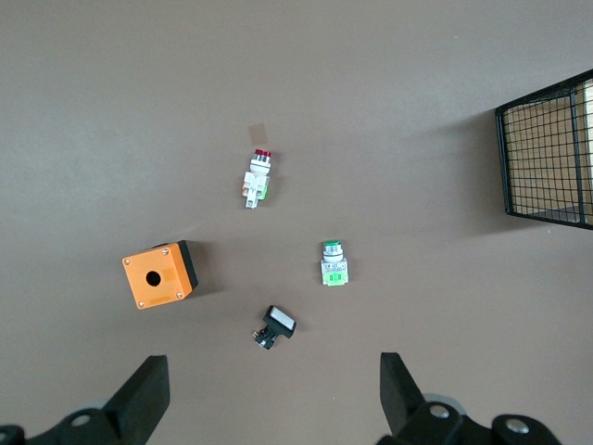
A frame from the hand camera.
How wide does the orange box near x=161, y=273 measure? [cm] 9.0 cm
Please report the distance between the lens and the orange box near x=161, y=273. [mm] 494 mm
